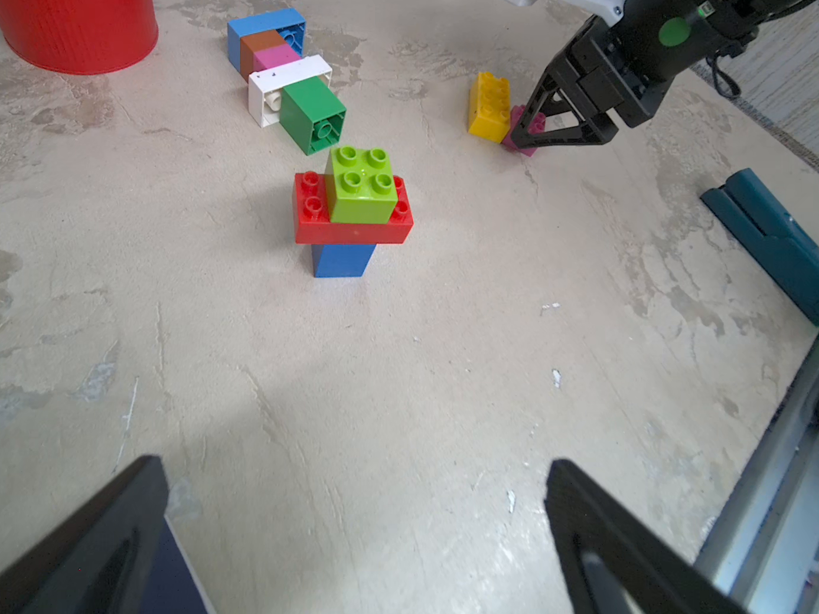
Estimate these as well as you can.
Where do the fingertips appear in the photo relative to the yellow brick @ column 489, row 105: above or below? below
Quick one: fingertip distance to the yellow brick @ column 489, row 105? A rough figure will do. 328 mm
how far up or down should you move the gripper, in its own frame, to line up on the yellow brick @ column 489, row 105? up by 40 mm
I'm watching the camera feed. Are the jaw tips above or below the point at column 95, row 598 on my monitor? above
